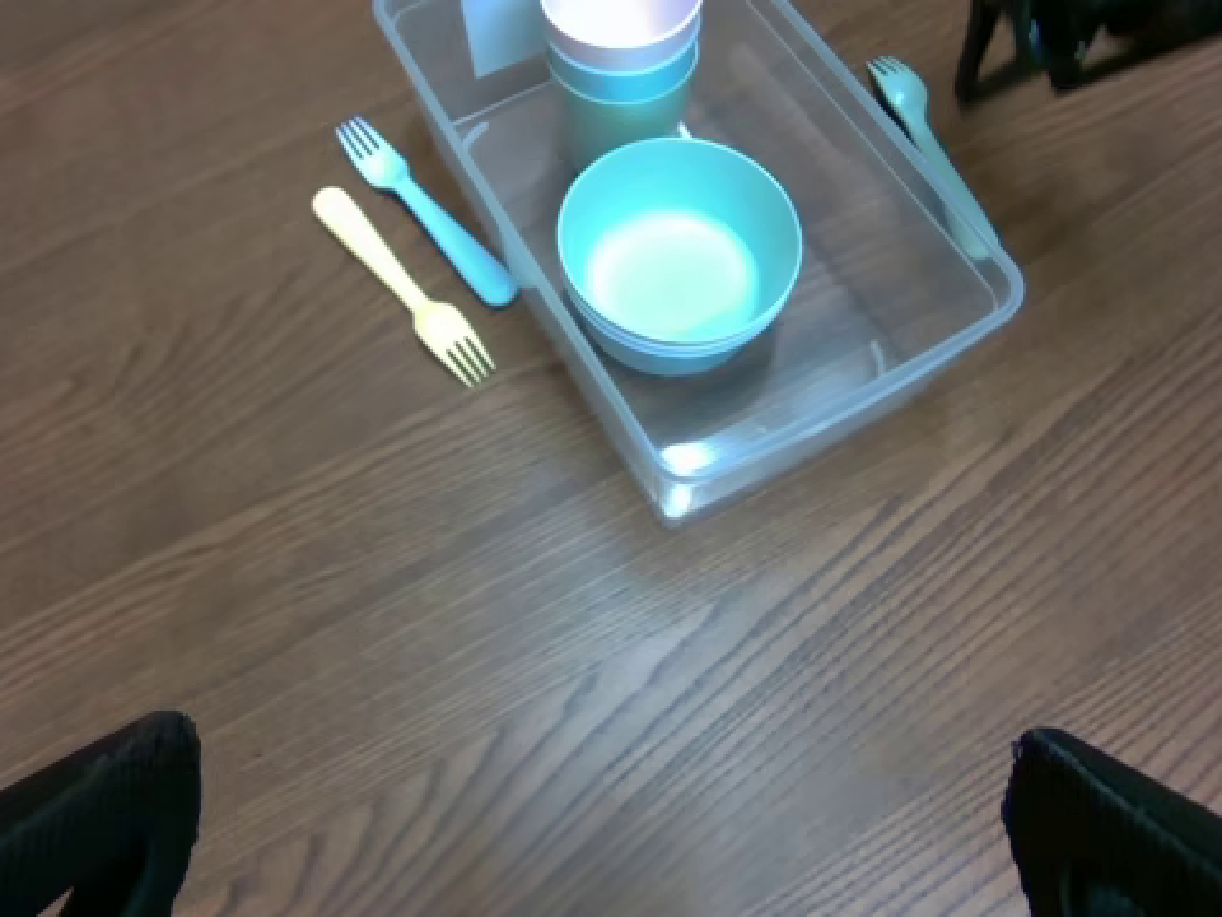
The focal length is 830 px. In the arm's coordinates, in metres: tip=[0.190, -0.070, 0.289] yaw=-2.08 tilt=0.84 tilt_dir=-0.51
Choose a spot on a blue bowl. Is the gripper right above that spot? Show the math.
Blue bowl: at (681, 225)
Going straight down, the gripper lands at: (604, 781)
Gap right in the picture ~ 0.040 m
Gap up in the picture ~ 0.286 m
Picture right, in the arm's axes = (cos(yaw), sin(yaw)) = (cos(-2.08), sin(-2.08)) = (-0.487, -0.873)
Picture up, in the arm's axes = (-sin(yaw), cos(yaw)) = (0.873, -0.487)
Move = gap right * picture right + gap up * picture up = 0.040 * (-0.487, -0.873) + 0.286 * (0.873, -0.487) = (0.230, -0.174) m
New position = tip + move = (0.190, -0.070) + (0.230, -0.174) = (0.420, -0.244) m
Length of the move = sqrt(0.230**2 + (-0.174)**2) = 0.288 m
Lined up (within 0.02 m)? 0.288 >= 0.02, so no
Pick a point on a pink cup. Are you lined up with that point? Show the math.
Pink cup: at (599, 47)
Going straight down, the gripper lands at: (604, 781)
Gap right in the picture ~ -0.004 m
Gap up in the picture ~ 0.311 m
Picture right, in the arm's axes = (cos(yaw), sin(yaw)) = (cos(-2.08), sin(-2.08)) = (-0.487, -0.873)
Picture up, in the arm's axes = (-sin(yaw), cos(yaw)) = (0.873, -0.487)
Move = gap right * picture right + gap up * picture up = -0.004 * (-0.487, -0.873) + 0.311 * (0.873, -0.487) = (0.273, -0.148) m
New position = tip + move = (0.190, -0.070) + (0.273, -0.148) = (0.463, -0.218) m
Length of the move = sqrt(0.273**2 + (-0.148)**2) = 0.311 m
Lined up (within 0.02 m)? 0.311 >= 0.02, so no
